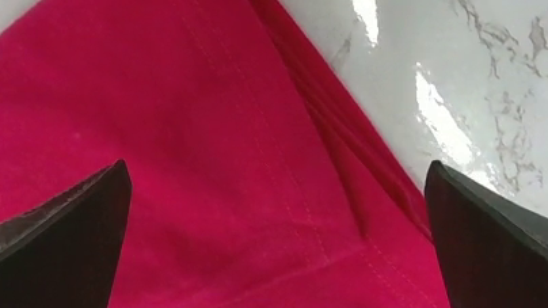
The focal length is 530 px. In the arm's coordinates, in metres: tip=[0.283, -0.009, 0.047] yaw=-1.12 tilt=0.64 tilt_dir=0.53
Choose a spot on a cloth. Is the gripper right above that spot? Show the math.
Cloth: at (277, 299)
Where the gripper would land: (282, 143)
Offset right in the picture ≈ -0.002 m
Offset up in the picture ≈ -0.061 m
Picture right, in the arm's axes = (cos(yaw), sin(yaw)) = (cos(-1.12), sin(-1.12)) = (0.436, -0.900)
Picture up, in the arm's axes = (-sin(yaw), cos(yaw)) = (0.900, 0.436)
Move = offset right × picture right + offset up × picture up = -0.002 × (0.436, -0.900) + (-0.061) × (0.900, 0.436) = (-0.056, -0.025) m
New position = tip + move = (0.283, -0.009) + (-0.056, -0.025) = (0.227, -0.034) m
Length of the move = √((-0.056)² + (-0.025)²) = 0.061 m
Lined up (within 0.02 m)? 0.061 ≥ 0.02, so no
